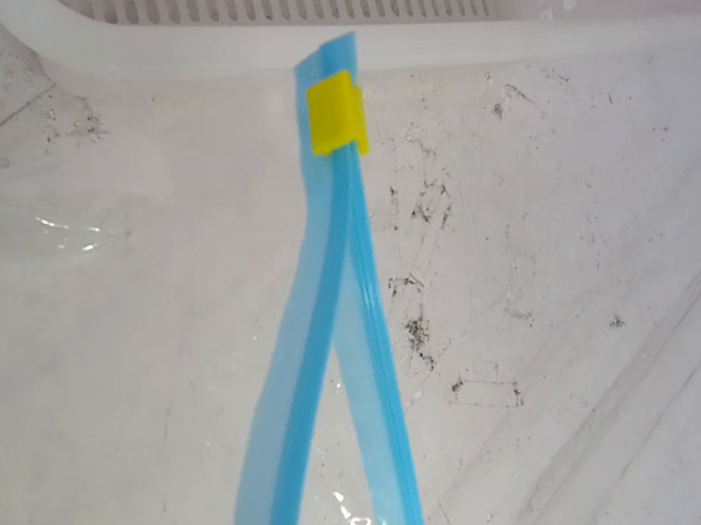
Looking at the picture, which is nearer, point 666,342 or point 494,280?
point 494,280

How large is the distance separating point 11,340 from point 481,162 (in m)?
0.27

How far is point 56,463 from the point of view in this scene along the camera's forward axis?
237 millimetres

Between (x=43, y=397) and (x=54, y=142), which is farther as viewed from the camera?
(x=54, y=142)

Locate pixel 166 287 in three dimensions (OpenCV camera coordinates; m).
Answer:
(-0.081, 0.011, 0.277)

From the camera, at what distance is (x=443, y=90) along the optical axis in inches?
15.28

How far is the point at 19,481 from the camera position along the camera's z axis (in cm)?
22.8

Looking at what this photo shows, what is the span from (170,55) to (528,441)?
0.28 metres

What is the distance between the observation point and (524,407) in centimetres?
37.4

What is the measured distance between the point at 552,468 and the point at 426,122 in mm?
197

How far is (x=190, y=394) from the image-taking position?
27.2 centimetres

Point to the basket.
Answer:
(522,33)

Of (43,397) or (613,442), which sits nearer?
(43,397)

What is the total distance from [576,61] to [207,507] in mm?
351

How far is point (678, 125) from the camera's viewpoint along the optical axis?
1.649ft

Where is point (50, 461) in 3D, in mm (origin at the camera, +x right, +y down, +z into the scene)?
(-119, 73, 236)

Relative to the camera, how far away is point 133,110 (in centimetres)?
28.6

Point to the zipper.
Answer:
(306, 368)

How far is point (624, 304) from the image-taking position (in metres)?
0.44
